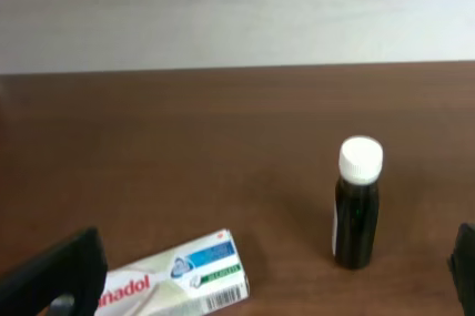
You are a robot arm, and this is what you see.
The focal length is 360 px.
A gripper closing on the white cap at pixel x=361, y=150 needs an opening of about 3.0 cm.
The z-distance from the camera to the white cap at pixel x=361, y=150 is 25.6 cm.
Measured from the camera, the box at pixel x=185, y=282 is 26.5 cm away.
